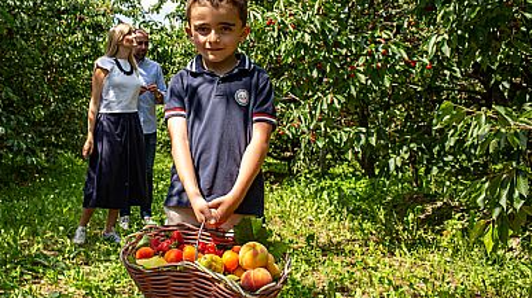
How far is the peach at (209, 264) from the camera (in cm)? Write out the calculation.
Opposite edges: (198, 258), (224, 271)
Actual size ≈ 9.5 cm
Apparent size = sqrt((224 - 198)^2 + (271 - 258)^2) = 29 px
Focal length ≈ 620 px
Distance from the camera = focal length * actual size / apparent size = 620 * 9.5 / 29 = 203.1 cm
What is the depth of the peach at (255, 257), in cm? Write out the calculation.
Opposite edges: (238, 255), (268, 255)
Actual size ≈ 9.8 cm
Apparent size = 268 - 238 = 30 px
Distance from the camera = focal length * actual size / apparent size = 620 * 9.8 / 30 = 202.5 cm
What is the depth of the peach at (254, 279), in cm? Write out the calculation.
Opposite edges: (240, 286), (269, 271)
Actual size ≈ 10.2 cm
Apparent size = sqrt((269 - 240)^2 + (286 - 271)^2) = 33 px
Distance from the camera = focal length * actual size / apparent size = 620 * 10.2 / 33 = 191.6 cm
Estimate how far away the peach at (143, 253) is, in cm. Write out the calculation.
Opposite edges: (135, 253), (154, 253)
Actual size ≈ 6.8 cm
Apparent size = 154 - 135 = 19 px
Distance from the camera = focal length * actual size / apparent size = 620 * 6.8 / 19 = 221.9 cm
